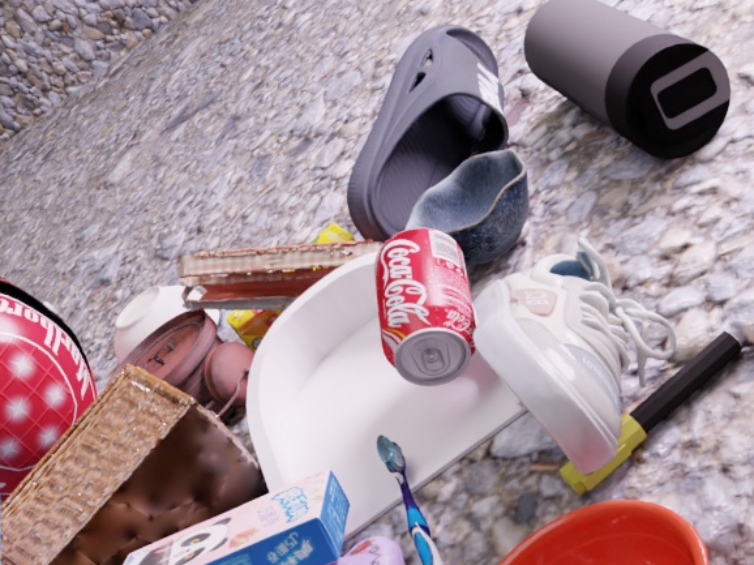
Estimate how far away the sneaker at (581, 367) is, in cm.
69.0
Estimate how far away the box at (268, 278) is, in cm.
102.4
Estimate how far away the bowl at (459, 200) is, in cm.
94.3
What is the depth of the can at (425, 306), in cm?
81.4
